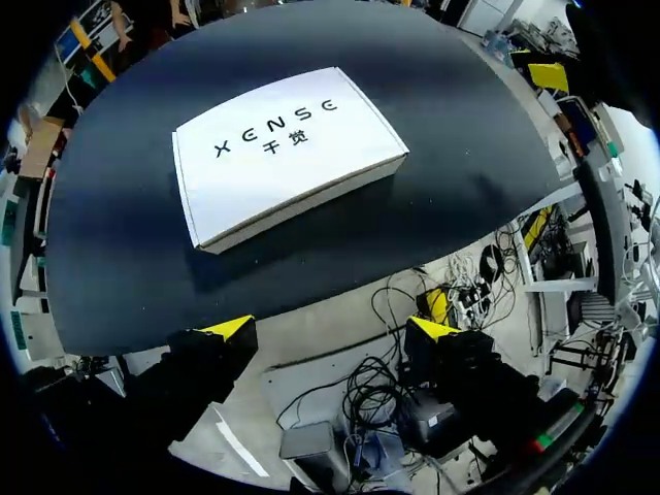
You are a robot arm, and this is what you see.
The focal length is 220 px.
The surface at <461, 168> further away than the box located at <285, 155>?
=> Yes.
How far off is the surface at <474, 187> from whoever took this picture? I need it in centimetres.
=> Approximately 22.1 cm.
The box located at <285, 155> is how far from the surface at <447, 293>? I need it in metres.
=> Approximately 1.037 m.
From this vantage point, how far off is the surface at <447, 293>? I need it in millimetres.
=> Approximately 943 mm.
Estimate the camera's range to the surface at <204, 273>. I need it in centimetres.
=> Approximately 18.2 cm.
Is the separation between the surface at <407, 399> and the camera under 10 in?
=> No.
